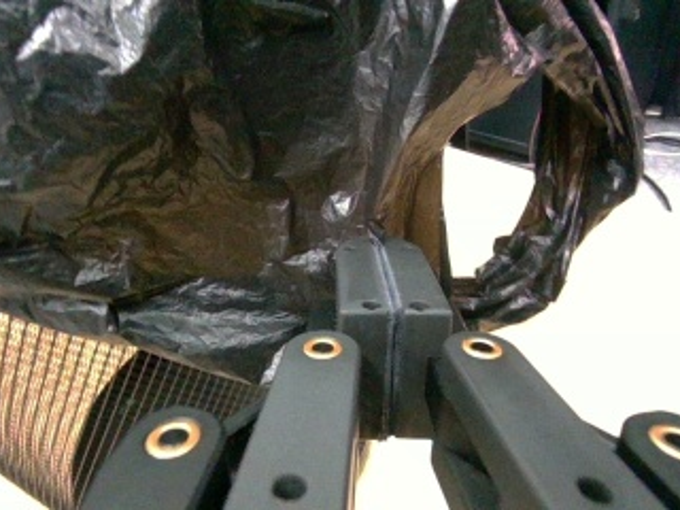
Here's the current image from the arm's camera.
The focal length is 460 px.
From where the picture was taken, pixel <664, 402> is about twenty-eight centimetres away.
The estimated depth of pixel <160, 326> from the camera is thirteen centimetres.
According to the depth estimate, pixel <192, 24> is nine centimetres from the camera.
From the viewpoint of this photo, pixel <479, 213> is forty-seven centimetres away.
